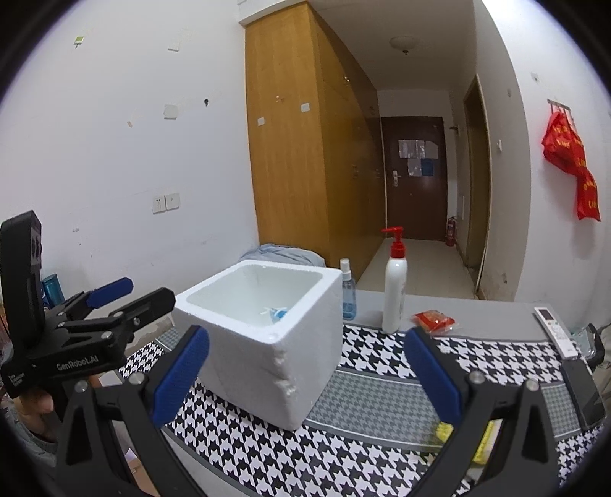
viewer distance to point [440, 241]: 133.9 in
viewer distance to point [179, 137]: 41.6 in
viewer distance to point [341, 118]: 63.6 in
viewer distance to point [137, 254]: 37.4 in
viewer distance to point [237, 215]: 61.9 in
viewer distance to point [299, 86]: 49.1 in
